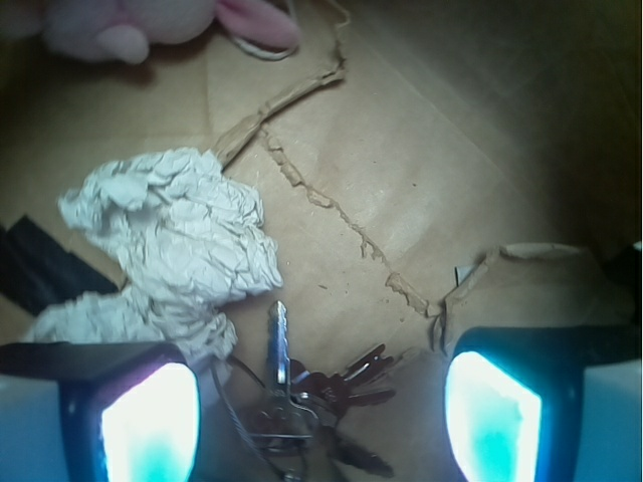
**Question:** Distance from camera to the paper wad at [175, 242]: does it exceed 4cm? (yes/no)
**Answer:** Yes.

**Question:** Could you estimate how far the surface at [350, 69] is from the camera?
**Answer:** The surface at [350, 69] lies at roughly 13.3cm from the camera.

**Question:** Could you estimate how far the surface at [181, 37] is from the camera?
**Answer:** In this image, the depth of the surface at [181, 37] is roughly 11.3cm.

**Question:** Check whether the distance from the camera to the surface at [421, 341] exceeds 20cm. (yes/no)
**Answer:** No.

